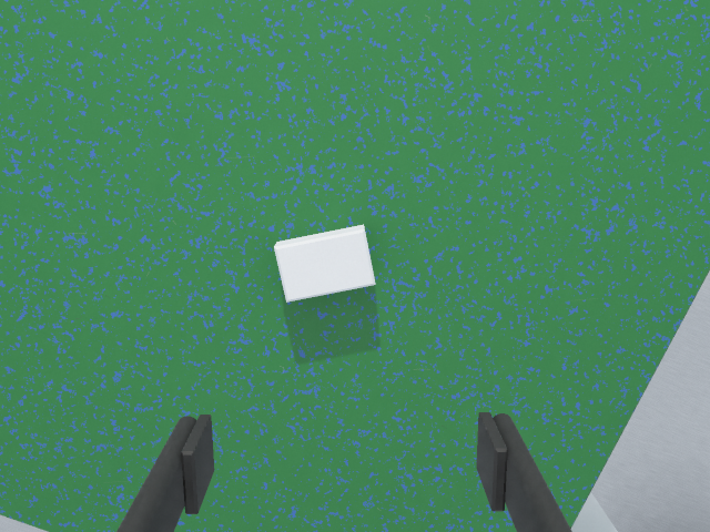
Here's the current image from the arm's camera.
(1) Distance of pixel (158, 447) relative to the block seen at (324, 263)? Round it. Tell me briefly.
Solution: Best guess: 15 centimeters.
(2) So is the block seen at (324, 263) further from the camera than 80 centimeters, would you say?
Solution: no
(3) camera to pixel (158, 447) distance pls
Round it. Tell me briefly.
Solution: Close to 39 centimeters.
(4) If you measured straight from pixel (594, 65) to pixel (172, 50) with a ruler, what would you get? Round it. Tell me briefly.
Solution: Close to 22 centimeters.
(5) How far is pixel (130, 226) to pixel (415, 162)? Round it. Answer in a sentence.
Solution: It comes to 16 centimeters.
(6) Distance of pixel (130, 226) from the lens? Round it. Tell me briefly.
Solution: Looks like 36 centimeters.
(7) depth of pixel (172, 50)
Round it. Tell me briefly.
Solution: Looks like 34 centimeters.
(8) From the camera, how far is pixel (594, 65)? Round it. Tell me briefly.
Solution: 35 centimeters, roughly.
